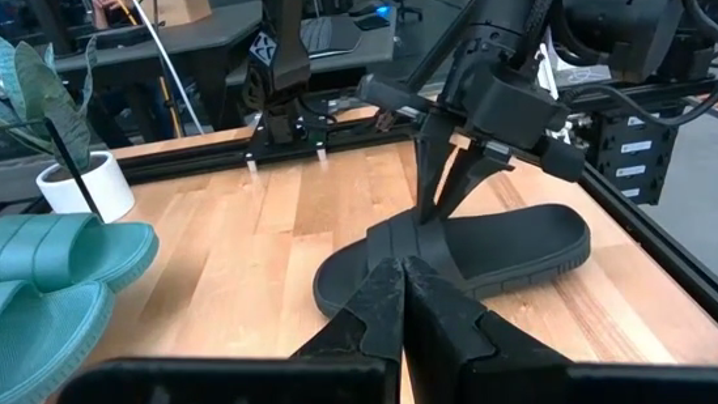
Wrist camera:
Operator: Point (701,127) is it farther from camera than point (259,93)? Write 1 for yes and 0 for no.
Robot: 1
Operator: Give me the difference in range between point (334,154) and point (566,147), the first being farther. Measure in inches.
Robot: 13.0 inches.
Operator: Can you tell if point (712,165) is closer to the camera than point (7,98)? Write 1 for yes and 0 for no.
Robot: 0
Operator: For this image, determine the depth of point (115,54). Measure in inches.
Robot: 35.9 inches.
